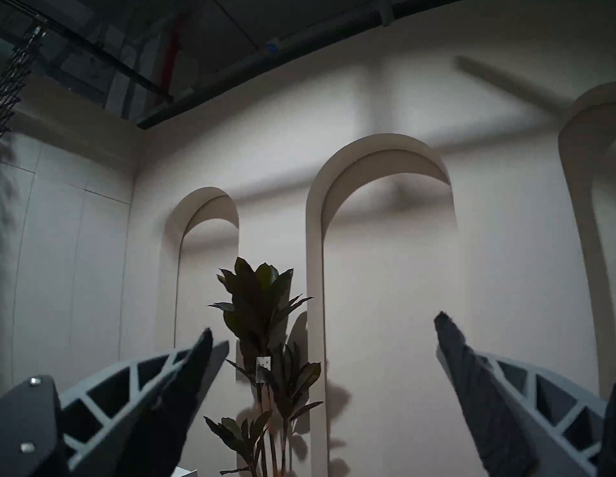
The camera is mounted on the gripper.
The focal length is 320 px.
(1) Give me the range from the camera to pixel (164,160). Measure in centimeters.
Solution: 264.3 cm
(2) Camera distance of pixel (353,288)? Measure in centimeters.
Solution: 175.3 cm
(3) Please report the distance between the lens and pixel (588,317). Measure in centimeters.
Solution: 101.3 cm
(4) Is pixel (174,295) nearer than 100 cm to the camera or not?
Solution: no
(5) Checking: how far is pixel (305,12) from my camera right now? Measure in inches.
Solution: 134.6 in
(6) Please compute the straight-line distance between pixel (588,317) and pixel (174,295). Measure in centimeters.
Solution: 257.6 cm
